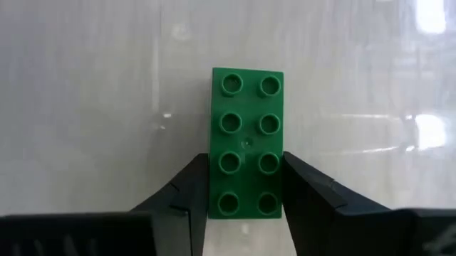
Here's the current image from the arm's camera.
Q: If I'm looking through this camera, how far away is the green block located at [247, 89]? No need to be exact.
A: 0.10 metres.
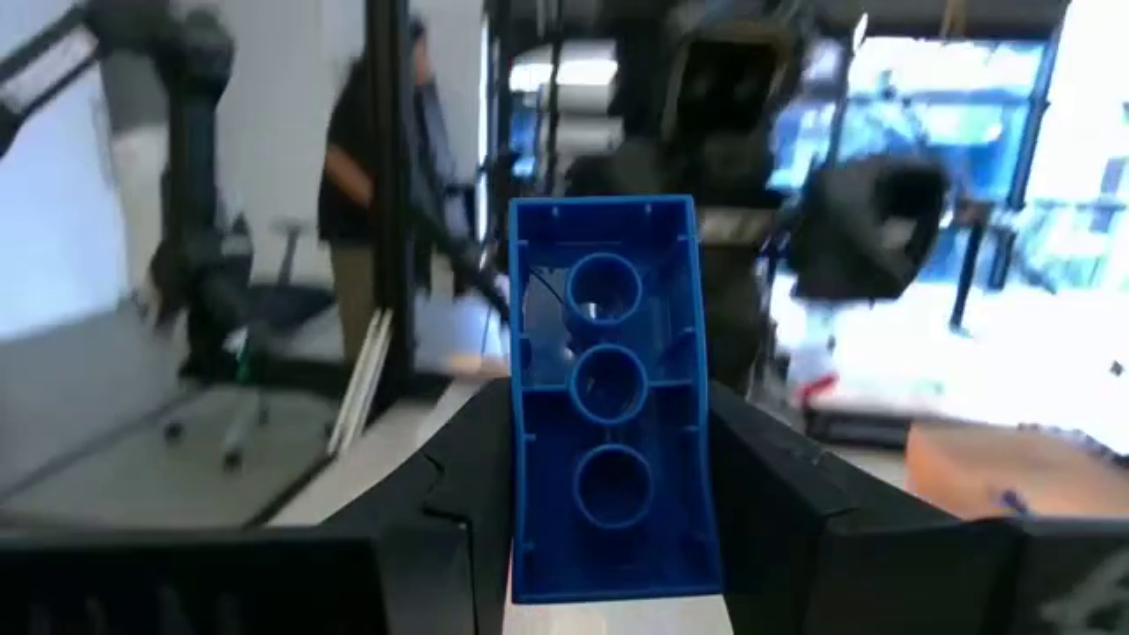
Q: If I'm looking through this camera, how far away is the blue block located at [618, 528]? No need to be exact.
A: 0.08 metres.
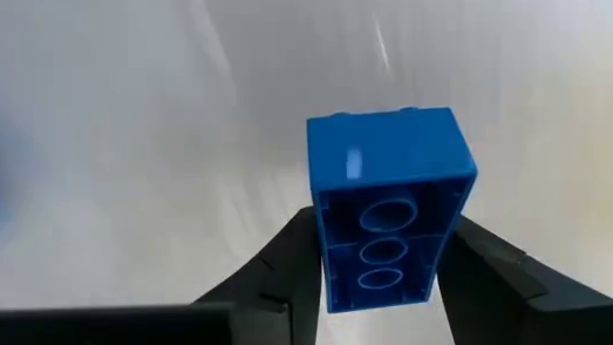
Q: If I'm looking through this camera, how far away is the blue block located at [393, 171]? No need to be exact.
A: 0.07 metres.
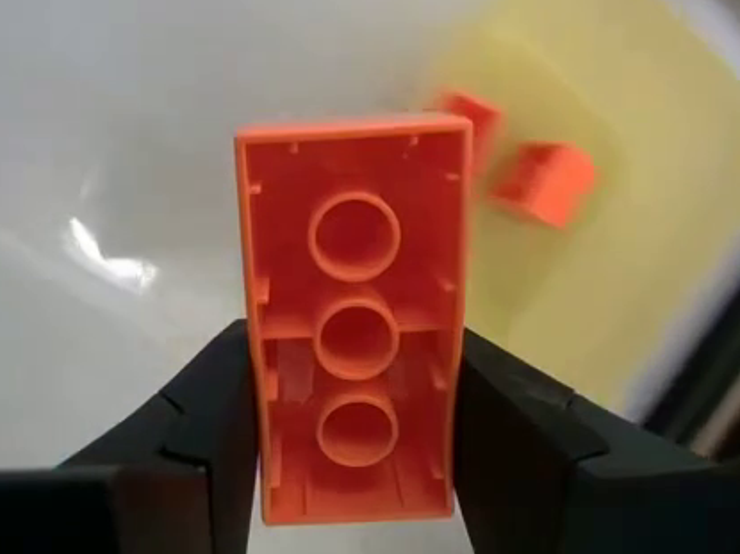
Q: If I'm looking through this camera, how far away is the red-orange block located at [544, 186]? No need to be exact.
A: 0.23 metres.
